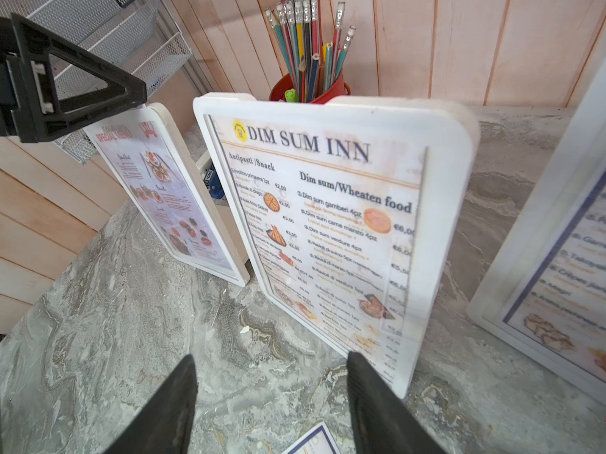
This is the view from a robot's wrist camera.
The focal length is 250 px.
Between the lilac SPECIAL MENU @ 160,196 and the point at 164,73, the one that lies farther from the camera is the point at 164,73.
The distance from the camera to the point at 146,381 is 30.8 cm.
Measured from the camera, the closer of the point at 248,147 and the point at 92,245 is the point at 248,147.
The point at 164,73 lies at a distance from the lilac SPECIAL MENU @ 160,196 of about 39.7 cm.
